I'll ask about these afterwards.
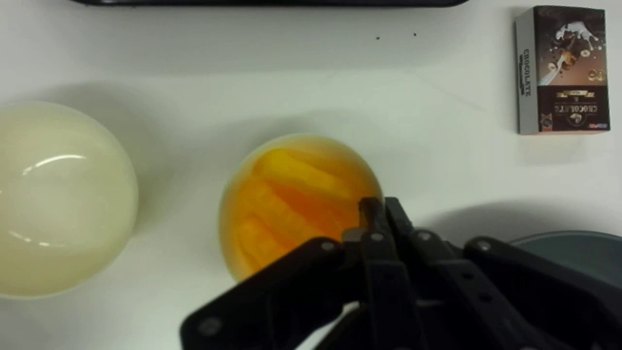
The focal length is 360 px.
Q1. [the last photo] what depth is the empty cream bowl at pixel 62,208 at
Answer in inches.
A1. 6.8

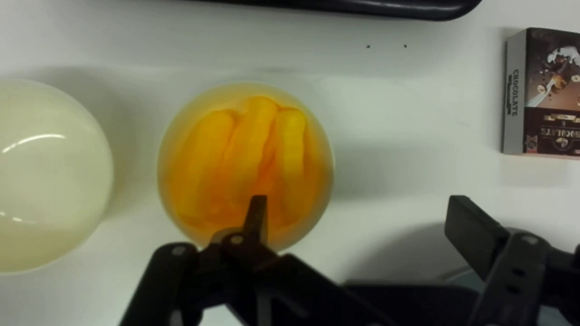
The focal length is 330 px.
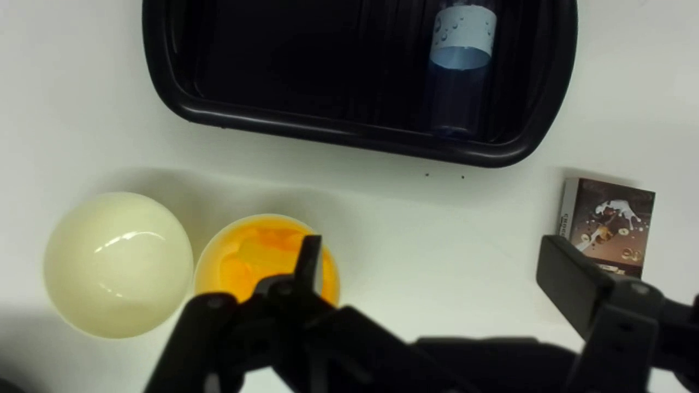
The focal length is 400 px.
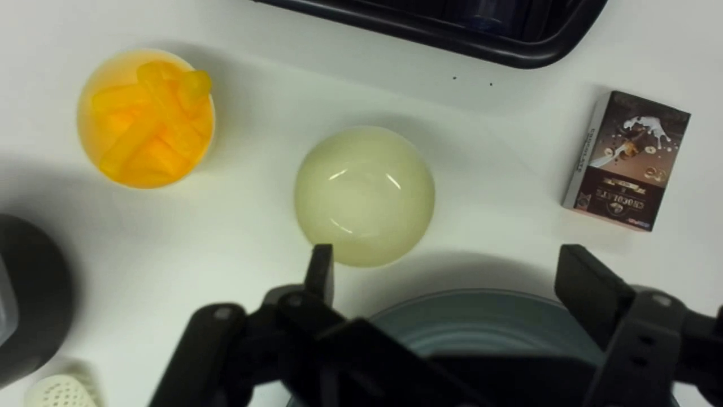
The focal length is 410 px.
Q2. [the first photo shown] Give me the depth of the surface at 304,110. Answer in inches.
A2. 8.2

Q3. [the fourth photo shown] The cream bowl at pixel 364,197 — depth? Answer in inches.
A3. 11.0

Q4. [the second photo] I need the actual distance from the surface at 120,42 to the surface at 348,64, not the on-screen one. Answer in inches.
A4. 5.1

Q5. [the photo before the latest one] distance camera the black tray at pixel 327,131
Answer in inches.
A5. 9.1

